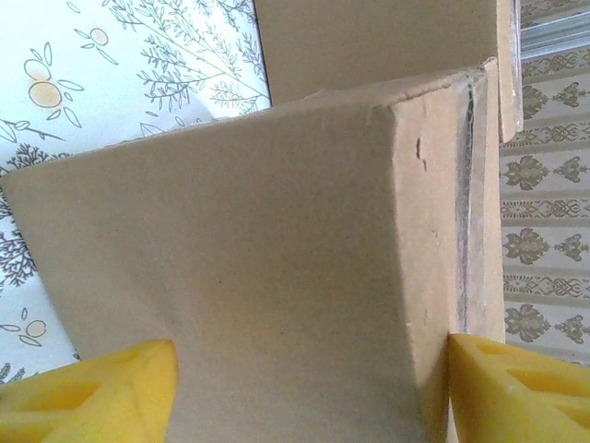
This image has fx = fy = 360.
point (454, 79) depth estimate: 3.4 inches.
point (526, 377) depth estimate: 2.8 inches.
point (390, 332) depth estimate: 2.7 inches.
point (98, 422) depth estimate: 2.4 inches.
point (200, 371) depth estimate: 4.2 inches.
